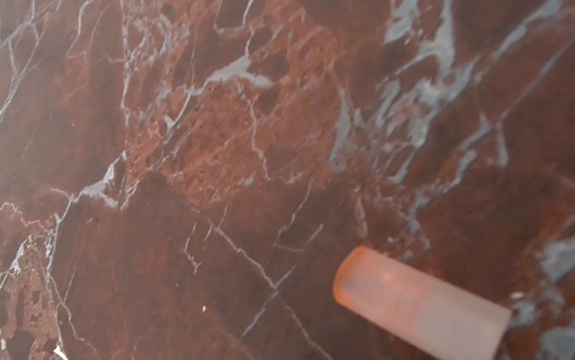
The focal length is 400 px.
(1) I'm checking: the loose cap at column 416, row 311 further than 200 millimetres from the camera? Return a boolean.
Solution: false
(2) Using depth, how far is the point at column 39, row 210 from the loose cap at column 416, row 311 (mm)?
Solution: 199
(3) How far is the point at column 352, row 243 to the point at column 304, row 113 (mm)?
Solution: 40
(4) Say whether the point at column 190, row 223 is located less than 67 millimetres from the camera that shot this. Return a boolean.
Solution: false
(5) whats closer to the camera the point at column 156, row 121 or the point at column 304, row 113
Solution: point at column 304, row 113
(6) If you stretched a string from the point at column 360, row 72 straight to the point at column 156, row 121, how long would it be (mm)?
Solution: 88
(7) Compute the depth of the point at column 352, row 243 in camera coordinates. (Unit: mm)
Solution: 111
